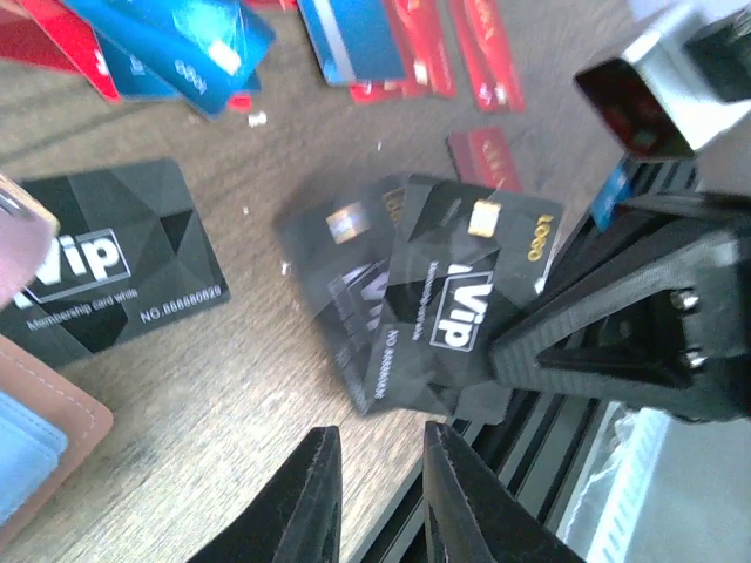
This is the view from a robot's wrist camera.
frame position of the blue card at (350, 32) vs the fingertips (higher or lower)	higher
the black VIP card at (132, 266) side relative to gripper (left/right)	left
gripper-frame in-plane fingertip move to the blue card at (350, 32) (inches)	0.6 left and 3.5 up
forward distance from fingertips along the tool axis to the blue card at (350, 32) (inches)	6.9
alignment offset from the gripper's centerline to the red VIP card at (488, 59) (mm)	68 right and 80 up
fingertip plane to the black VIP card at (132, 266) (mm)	62
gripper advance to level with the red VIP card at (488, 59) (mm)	253
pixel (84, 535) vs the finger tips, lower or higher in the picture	lower
